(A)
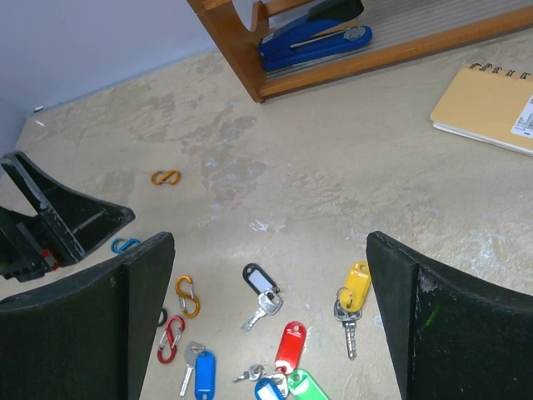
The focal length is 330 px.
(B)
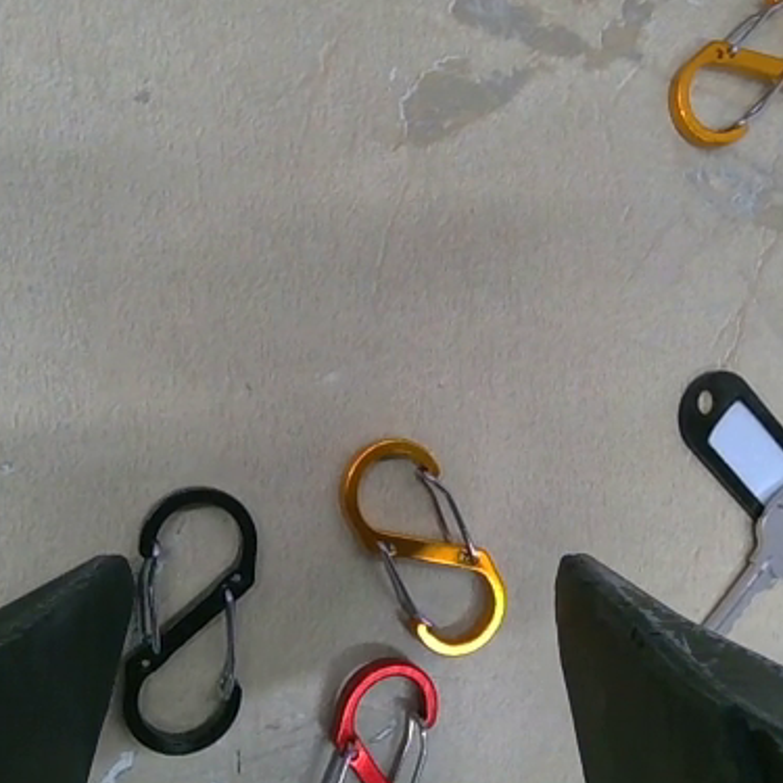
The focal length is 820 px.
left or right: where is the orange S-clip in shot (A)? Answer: Left
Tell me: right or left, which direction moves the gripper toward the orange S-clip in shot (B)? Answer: Right
